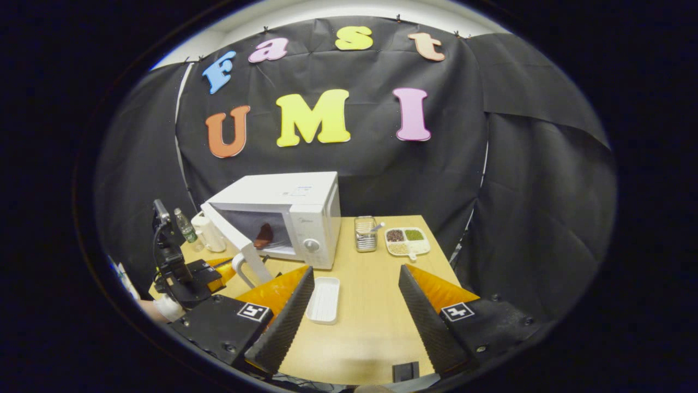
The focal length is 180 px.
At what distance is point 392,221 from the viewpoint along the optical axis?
786 millimetres

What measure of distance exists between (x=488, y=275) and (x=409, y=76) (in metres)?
1.295

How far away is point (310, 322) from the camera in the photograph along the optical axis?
324 millimetres

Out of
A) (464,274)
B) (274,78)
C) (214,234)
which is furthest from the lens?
(464,274)

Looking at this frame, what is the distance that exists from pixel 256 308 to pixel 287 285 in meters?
0.042

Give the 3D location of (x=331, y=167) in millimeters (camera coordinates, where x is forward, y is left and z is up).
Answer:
(838, 101, 188)

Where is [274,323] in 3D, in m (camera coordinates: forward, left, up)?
(0.061, 0.040, -0.070)

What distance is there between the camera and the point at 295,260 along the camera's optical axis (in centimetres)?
54.2

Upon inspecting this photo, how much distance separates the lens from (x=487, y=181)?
72.6cm

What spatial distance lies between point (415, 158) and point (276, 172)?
0.712 metres

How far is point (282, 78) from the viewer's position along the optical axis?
2.034ft

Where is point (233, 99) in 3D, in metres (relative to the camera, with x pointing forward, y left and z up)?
(0.615, 0.651, 0.637)

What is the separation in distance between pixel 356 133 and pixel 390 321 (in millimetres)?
830

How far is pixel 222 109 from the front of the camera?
63.1 cm

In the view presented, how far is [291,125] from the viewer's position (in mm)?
752

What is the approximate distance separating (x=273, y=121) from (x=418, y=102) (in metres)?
0.720

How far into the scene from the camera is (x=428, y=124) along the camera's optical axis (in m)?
0.699

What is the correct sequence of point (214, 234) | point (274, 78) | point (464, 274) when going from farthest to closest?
point (464, 274) > point (274, 78) > point (214, 234)

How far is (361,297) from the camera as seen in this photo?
0.411 metres

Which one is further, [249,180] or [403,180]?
[403,180]

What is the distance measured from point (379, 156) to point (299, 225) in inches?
21.73

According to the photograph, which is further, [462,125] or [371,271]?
[462,125]

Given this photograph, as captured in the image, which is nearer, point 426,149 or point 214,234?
point 214,234
